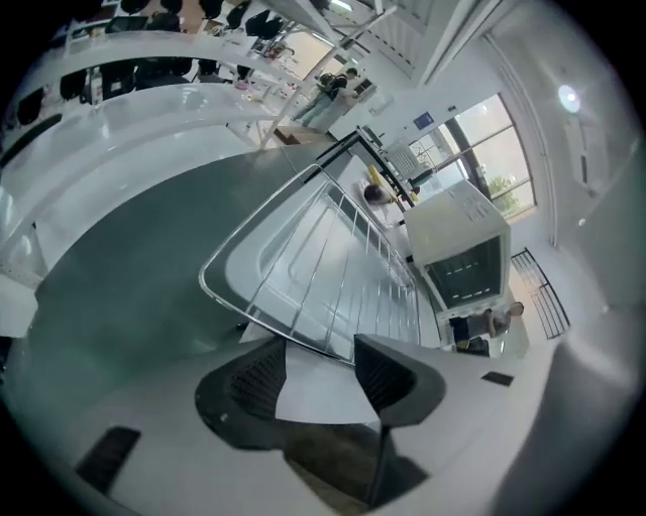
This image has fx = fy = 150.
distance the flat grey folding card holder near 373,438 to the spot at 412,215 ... Not visible
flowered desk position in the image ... No flowered desk in view
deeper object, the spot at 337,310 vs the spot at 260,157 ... The spot at 260,157
